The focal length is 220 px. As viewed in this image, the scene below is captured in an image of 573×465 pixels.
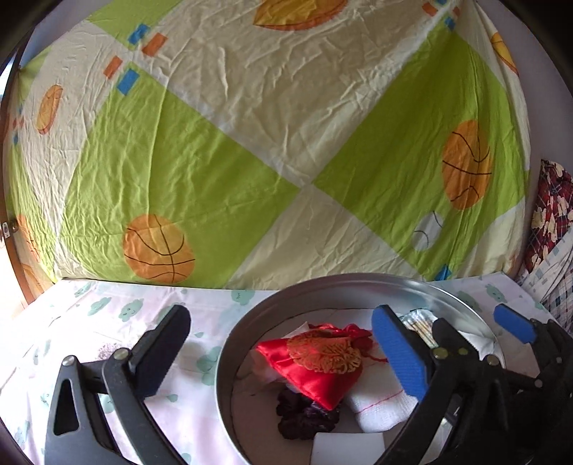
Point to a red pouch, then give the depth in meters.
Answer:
[315, 364], 0.142 meters

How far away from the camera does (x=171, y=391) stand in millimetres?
180

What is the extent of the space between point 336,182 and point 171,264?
299 millimetres

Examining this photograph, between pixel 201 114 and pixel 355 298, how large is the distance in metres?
0.322

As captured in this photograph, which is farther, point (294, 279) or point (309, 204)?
point (294, 279)

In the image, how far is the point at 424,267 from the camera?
33.3 cm

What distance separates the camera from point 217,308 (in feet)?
1.072

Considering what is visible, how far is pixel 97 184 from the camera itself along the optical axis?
0.886 ft

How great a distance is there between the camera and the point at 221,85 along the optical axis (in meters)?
0.221

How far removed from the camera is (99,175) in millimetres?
264

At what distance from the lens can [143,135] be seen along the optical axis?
9.56 inches

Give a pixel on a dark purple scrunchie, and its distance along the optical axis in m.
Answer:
(304, 411), 0.139 m

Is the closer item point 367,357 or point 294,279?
point 367,357

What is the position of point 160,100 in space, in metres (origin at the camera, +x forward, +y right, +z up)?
(0.224, -0.167, 0.202)

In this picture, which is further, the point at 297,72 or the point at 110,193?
the point at 110,193

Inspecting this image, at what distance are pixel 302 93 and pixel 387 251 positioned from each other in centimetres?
27.2

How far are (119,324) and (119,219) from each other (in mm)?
178

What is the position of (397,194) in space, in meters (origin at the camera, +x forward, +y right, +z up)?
(0.296, 0.181, 0.077)

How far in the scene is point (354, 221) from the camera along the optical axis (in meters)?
0.321
